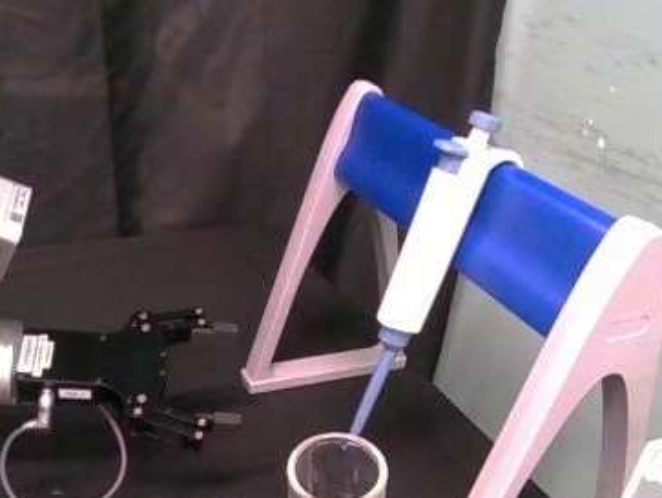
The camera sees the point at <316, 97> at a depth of 0.928 m.
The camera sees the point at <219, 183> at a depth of 0.937 m.
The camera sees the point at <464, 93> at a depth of 0.973 m.
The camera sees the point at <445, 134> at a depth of 0.485 m.
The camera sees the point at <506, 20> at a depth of 0.962 m.
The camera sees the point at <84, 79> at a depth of 0.800 m.
